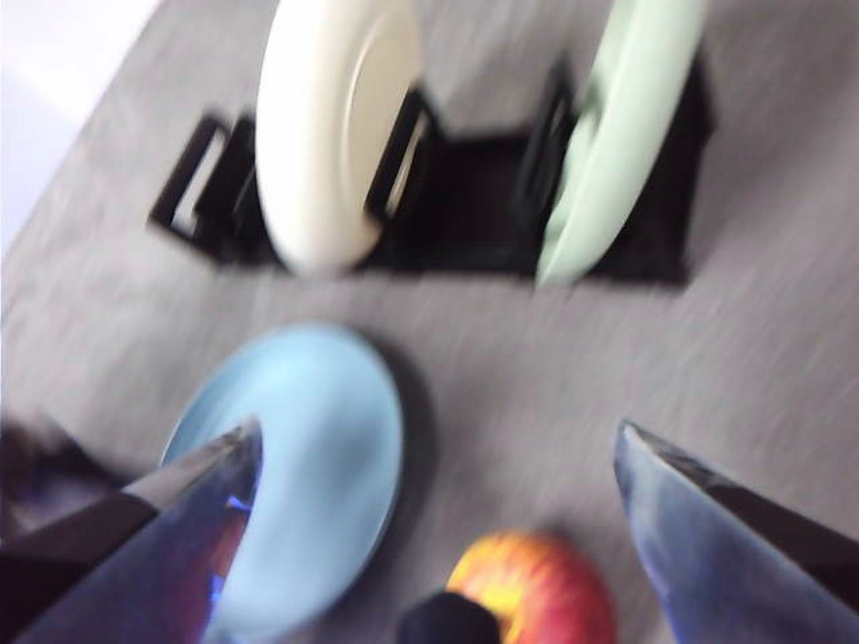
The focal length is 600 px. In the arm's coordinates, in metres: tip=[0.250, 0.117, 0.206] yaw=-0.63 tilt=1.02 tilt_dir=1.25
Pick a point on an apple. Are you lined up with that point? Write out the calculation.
Apple: at (544, 593)
Going straight down, the gripper lands at: (623, 587)
Error right in the picture ≈ -0.020 m
Error up in the picture ≈ -0.011 m
Picture right, in the arm's axes = (cos(yaw), sin(yaw)) = (cos(-0.63), sin(-0.63)) = (0.808, -0.589)
Picture up, in the arm's axes = (-sin(yaw), cos(yaw)) = (0.589, 0.808)
Move = error right × picture right + error up × picture up = -0.020 × (0.808, -0.589) + (-0.011) × (0.589, 0.808) = (-0.023, 0.003) m
Target = tip + move = (0.250, 0.117) + (-0.023, 0.003) = (0.227, 0.120) m
Distance to move = √((-0.023)² + 0.003²) = 0.023 m
Lined up (within 0.02 m)? 0.023 ≥ 0.02, so no
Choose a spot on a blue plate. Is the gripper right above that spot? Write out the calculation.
Blue plate: at (320, 392)
Going straight down, the gripper lands at: (623, 587)
Error right in the picture ≈ -0.185 m
Error up in the picture ≈ 0.135 m
Picture right, in the arm's axes = (cos(yaw), sin(yaw)) = (cos(-0.63), sin(-0.63)) = (0.808, -0.589)
Picture up, in the arm's axes = (-sin(yaw), cos(yaw)) = (0.589, 0.808)
Move = error right × picture right + error up × picture up = -0.185 × (0.808, -0.589) + 0.135 × (0.589, 0.808) = (-0.070, 0.218) m
Target = tip + move = (0.250, 0.117) + (-0.070, 0.218) = (0.180, 0.335) m
Distance to move = √((-0.070)² + 0.218²) = 0.229 m
Lined up (within 0.02 m)? 0.229 ≥ 0.02, so no
